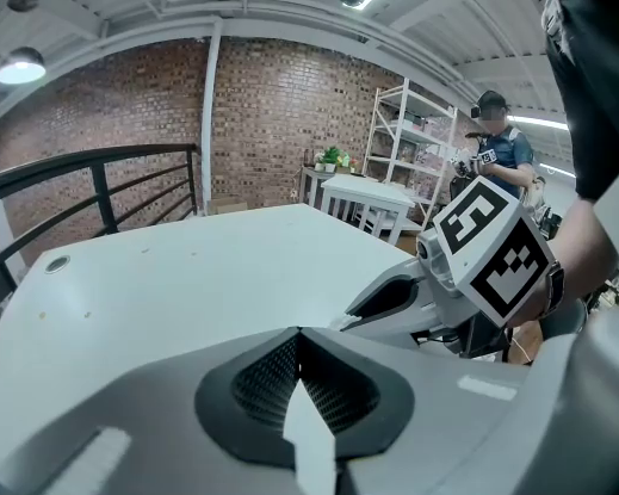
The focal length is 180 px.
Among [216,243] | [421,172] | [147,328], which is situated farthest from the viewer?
[421,172]

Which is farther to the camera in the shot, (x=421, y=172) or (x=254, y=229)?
(x=421, y=172)

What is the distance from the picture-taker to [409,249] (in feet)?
7.590

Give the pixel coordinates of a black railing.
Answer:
(100, 196)

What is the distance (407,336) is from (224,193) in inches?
100.54

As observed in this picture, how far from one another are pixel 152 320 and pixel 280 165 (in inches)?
94.21

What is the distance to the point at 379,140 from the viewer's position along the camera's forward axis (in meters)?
2.330

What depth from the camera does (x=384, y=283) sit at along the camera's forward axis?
0.188 m

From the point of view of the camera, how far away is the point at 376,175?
2.607 m

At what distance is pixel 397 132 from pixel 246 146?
5.975 ft

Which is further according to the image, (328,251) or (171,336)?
(328,251)

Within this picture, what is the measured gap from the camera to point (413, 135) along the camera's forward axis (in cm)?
192.8

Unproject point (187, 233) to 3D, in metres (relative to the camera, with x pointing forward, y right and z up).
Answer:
(0.355, -0.272, 0.031)

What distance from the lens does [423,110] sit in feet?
6.110

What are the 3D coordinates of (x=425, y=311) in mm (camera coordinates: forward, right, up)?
(126, 92, -51)

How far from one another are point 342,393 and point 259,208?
2568mm

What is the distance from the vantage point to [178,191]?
202.7 centimetres

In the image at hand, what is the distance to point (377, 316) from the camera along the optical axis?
0.158 m
